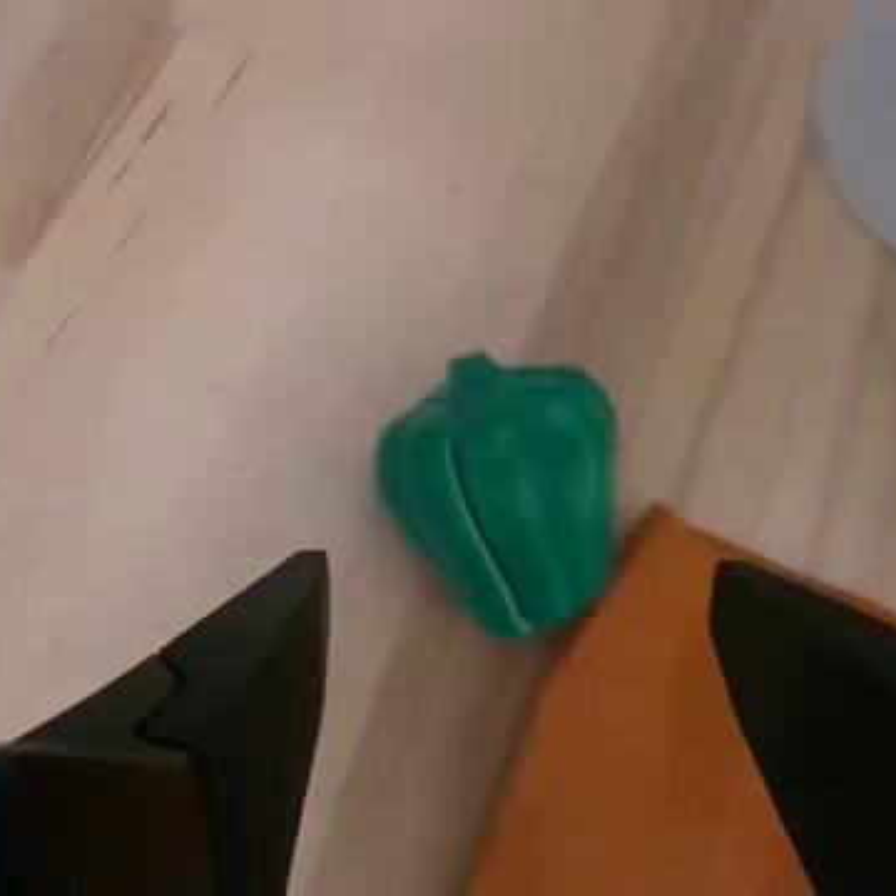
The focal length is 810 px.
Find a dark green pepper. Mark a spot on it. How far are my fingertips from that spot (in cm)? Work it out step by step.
Where the fingertips would meet: pixel (517, 593), depth ≈ 10.9 cm
Dark green pepper: pixel (499, 489), depth ≈ 15.4 cm
Forward = object depth - fingertip depth = 15.4 - 10.9 = 4.5 cm
Right of the fingertips ≈ 0.1 cm
Down from the fingertips ≈ -1.2 cm
Distance = sqrt(forward^2 + right^2 + down^2) = sqrt(4.5^2 + 0.1^2 + (-1.2)^2) = 4.7 cm
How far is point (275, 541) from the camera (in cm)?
18.4
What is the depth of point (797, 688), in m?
0.088
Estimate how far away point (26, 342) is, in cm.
18.1
